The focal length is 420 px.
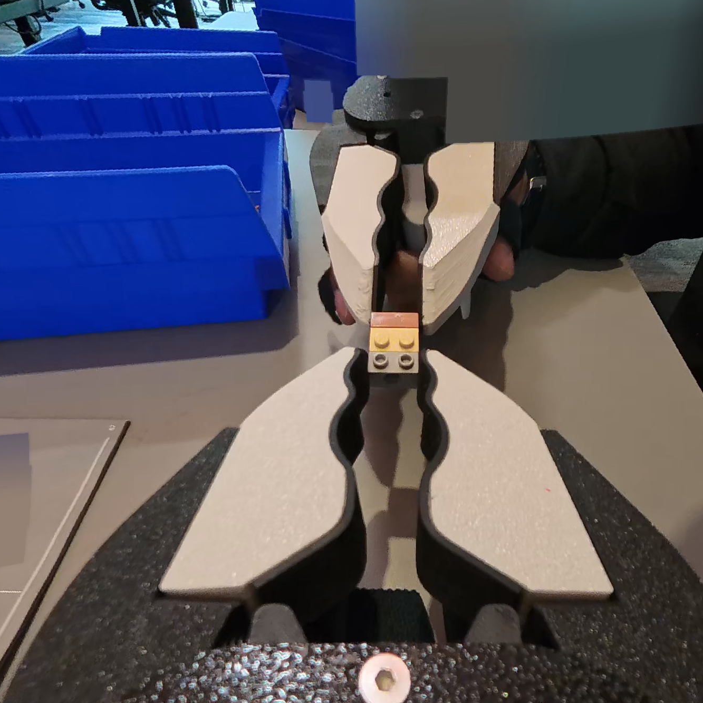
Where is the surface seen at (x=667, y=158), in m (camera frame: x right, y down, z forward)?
(0.221, -0.131, 0.288)

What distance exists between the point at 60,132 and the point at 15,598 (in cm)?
36.1

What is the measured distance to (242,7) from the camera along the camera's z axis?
4709mm

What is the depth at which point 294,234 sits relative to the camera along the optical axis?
37.3cm

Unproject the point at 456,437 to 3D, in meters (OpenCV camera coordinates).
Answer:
(0.023, 0.019, 0.088)

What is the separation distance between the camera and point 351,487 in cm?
7.7

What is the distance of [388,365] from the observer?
5.21 inches

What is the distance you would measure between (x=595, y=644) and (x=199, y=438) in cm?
20.8

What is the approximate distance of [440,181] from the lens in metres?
0.171

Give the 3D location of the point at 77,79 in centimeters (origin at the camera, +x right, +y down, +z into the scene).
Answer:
(-20.3, -20.2, 36.8)

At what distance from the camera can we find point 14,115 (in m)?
0.379

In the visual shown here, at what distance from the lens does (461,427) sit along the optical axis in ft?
0.297

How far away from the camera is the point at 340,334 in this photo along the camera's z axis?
11.05 inches

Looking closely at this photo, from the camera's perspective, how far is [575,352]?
10.15 inches

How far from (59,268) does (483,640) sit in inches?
10.79
